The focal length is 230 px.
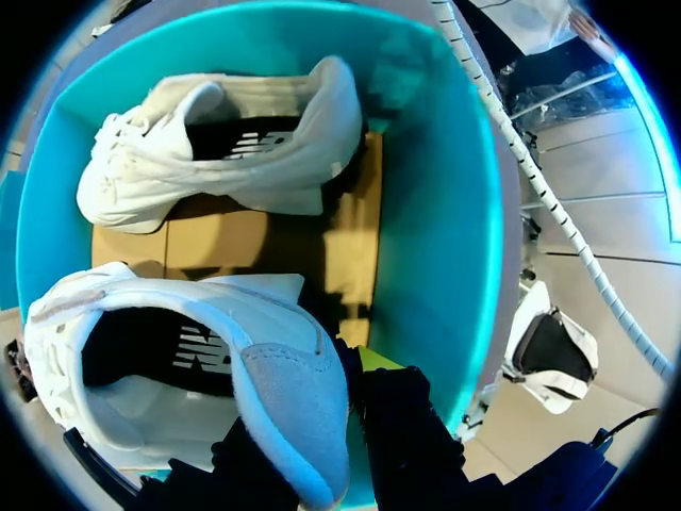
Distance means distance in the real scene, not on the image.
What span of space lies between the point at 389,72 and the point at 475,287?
0.498 feet

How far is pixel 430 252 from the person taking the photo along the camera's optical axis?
0.121 metres

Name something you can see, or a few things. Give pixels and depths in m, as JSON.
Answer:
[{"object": "gripped shoe", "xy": [246, 149], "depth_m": 0.143}]

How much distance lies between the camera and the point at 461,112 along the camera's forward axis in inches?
3.37

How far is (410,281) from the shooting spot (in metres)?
0.143

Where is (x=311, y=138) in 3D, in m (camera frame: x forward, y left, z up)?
(0.095, 0.013, 0.058)

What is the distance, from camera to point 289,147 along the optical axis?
0.101 m

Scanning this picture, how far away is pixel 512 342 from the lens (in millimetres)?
707

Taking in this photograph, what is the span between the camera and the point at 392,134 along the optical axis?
0.183m

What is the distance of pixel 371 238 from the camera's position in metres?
0.207

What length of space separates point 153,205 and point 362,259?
181 mm

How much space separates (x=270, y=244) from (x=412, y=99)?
17.2 cm

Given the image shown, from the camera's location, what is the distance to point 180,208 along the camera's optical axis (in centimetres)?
17.7

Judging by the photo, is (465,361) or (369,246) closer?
(465,361)

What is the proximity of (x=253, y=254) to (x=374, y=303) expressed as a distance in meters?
0.119

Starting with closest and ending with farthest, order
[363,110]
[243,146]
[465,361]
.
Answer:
[465,361], [243,146], [363,110]

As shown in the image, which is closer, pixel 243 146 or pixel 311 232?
pixel 243 146

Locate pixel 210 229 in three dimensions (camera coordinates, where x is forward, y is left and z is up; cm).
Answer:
(18.3, 11.9, 2.9)
